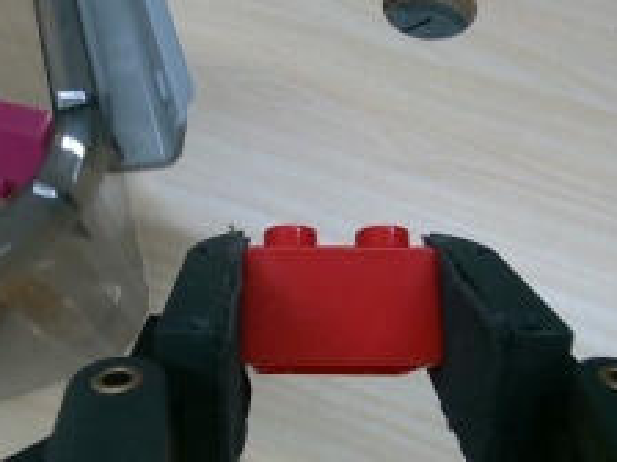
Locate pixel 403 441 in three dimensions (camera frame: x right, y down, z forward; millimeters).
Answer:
(35, 78, 222)

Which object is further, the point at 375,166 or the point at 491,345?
the point at 375,166

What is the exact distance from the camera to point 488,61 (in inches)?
12.03

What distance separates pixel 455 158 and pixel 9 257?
0.210m

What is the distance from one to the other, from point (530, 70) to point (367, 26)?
0.280 ft

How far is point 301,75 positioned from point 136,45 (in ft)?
0.445

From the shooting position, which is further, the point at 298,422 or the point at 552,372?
the point at 298,422

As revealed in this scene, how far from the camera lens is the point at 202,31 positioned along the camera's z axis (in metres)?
0.320

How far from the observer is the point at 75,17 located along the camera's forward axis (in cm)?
14.8

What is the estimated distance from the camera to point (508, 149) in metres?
0.280

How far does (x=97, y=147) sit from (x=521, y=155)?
20.8 centimetres

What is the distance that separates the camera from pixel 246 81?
0.303 metres

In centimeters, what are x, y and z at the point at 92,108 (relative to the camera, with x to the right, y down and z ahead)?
(-4.9, -2.8, 13.4)

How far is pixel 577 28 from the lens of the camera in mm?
315

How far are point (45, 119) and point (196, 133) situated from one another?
69mm

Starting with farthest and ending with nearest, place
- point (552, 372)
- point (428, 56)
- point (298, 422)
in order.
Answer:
point (428, 56) > point (298, 422) > point (552, 372)

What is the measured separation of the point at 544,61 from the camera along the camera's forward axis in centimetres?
30.5

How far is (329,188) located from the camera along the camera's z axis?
27.3 centimetres

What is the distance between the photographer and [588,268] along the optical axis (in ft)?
0.829

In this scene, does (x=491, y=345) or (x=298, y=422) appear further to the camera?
(x=298, y=422)

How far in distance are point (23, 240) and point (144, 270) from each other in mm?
131

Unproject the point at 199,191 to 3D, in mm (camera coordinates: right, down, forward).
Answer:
(-50, -18, 273)

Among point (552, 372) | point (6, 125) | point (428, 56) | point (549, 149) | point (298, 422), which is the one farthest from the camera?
point (428, 56)
